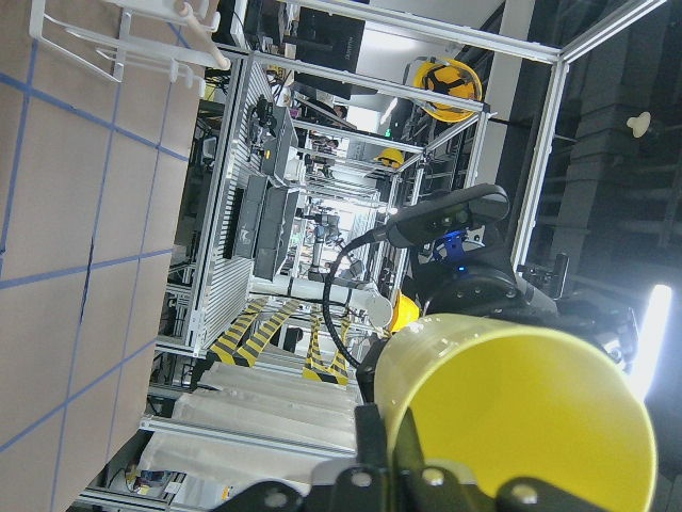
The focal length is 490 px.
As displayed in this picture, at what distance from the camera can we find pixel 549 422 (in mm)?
191

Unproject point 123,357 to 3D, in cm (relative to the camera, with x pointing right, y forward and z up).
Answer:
(-49.4, 110.4, -22.3)

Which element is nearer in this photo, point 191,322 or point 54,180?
point 54,180

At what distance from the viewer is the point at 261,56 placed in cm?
180.2

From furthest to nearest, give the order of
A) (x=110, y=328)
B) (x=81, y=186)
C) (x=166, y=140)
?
1. (x=166, y=140)
2. (x=110, y=328)
3. (x=81, y=186)

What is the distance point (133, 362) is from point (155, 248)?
281 mm

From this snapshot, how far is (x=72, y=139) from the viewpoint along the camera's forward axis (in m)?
0.708

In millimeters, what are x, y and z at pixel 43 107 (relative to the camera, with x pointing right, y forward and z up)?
(-379, 621, 190)

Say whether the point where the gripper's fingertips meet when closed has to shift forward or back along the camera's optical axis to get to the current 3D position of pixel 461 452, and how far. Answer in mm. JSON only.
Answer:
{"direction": "forward", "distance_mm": 52}

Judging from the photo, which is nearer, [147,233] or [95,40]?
[95,40]

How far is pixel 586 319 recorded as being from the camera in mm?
278

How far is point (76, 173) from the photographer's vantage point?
73.8 centimetres

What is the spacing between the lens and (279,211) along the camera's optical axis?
2.050 metres

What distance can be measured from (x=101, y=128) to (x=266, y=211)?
126.8 centimetres

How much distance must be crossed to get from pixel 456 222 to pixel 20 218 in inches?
22.04

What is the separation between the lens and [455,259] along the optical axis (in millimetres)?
358

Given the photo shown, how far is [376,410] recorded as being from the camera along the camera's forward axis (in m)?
0.153

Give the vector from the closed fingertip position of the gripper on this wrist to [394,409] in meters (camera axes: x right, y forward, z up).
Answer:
(0.002, -0.016, 0.013)

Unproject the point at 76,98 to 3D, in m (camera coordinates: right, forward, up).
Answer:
(-0.376, 0.693, 0.224)

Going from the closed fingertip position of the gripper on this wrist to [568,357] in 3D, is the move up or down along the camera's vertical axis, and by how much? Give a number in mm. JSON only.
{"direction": "up", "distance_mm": 23}

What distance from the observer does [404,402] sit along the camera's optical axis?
5.53 inches

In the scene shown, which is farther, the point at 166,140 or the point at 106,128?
the point at 166,140

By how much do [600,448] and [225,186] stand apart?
178.7cm

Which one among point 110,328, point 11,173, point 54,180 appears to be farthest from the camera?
point 110,328

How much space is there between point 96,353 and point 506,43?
1.174 m

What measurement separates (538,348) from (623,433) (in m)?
0.037

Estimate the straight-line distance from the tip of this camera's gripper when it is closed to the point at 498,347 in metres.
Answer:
0.066
